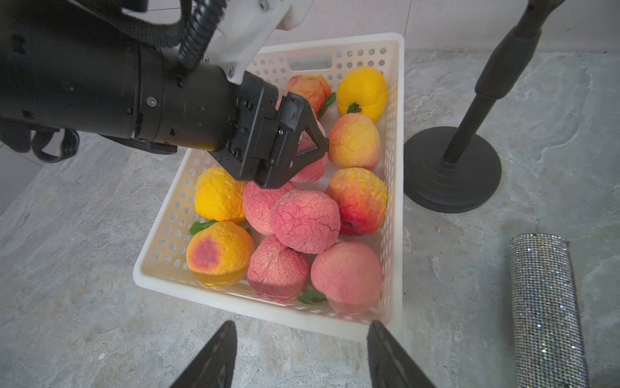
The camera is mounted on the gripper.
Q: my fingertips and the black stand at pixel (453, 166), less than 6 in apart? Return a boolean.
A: false
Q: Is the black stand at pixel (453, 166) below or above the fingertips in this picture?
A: above
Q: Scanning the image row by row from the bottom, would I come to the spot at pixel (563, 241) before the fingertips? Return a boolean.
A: false
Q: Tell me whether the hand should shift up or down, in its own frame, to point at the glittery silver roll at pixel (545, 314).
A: down
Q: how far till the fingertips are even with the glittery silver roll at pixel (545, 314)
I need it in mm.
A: 61 mm
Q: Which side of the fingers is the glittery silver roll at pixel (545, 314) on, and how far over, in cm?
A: right: 20.1 cm
